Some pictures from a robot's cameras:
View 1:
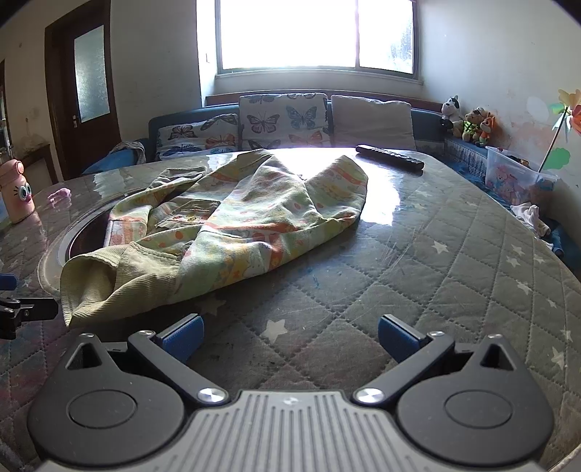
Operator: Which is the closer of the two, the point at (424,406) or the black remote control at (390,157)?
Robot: point at (424,406)
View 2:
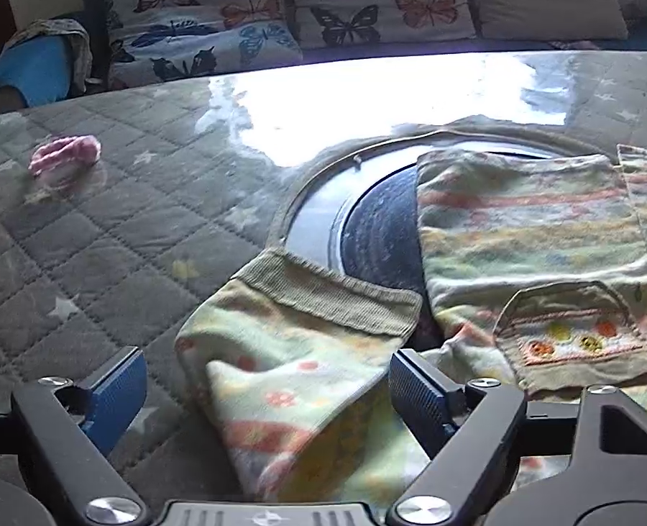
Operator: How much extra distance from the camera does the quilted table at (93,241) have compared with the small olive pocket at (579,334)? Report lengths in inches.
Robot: 3.5
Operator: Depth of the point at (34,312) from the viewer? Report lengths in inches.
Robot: 11.5
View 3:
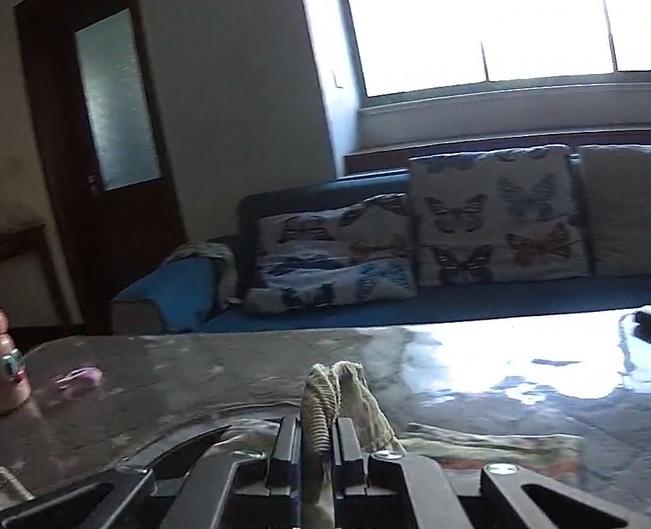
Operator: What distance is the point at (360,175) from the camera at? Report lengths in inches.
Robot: 84.4
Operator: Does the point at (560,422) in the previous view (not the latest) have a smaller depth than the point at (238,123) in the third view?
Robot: yep
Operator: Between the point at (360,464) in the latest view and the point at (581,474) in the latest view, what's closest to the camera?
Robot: point at (360,464) in the latest view
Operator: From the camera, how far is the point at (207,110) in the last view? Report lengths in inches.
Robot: 87.4
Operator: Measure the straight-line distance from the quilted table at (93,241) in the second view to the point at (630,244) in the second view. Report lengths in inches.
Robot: 14.1
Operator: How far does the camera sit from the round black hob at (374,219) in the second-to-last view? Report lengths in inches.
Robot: 13.8
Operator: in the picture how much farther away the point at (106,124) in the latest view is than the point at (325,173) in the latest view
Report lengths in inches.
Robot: 22.9
